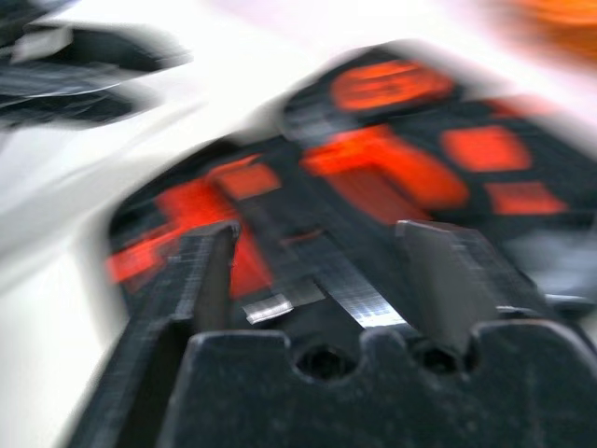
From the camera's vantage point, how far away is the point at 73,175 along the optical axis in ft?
1.00

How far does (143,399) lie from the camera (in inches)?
2.37

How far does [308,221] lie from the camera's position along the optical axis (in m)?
0.21

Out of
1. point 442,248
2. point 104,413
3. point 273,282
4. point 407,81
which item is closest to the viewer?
point 104,413

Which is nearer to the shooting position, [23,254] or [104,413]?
[104,413]

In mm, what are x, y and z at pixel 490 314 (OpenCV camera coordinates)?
(34, 16, 64)

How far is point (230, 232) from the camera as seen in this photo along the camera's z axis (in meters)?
0.10

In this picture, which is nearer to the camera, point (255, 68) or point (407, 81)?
point (407, 81)

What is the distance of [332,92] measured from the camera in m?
0.27

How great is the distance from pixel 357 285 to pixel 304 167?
3.39 inches

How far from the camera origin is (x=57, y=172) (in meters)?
0.31

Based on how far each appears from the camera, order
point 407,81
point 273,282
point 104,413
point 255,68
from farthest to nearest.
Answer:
point 255,68 → point 407,81 → point 273,282 → point 104,413

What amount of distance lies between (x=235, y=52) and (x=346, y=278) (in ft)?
0.91

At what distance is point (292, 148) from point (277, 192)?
0.04 m

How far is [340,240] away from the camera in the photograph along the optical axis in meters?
0.20

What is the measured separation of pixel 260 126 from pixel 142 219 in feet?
0.34

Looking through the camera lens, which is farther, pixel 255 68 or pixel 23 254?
pixel 255 68

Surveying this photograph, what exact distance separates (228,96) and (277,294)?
0.21 metres

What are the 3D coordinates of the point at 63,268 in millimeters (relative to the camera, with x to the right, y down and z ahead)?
(-156, 31, 247)

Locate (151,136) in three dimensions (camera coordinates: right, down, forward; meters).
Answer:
(-0.122, -0.074, 0.315)

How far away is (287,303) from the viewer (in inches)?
7.57

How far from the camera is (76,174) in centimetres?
30.5

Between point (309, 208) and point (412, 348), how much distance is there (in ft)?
0.52
